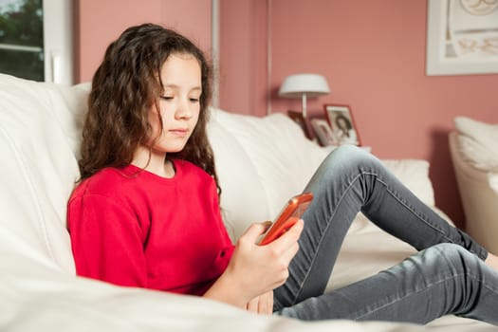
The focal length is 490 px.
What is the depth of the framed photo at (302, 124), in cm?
344.5
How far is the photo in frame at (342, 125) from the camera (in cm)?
361.1
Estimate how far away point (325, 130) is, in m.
3.393
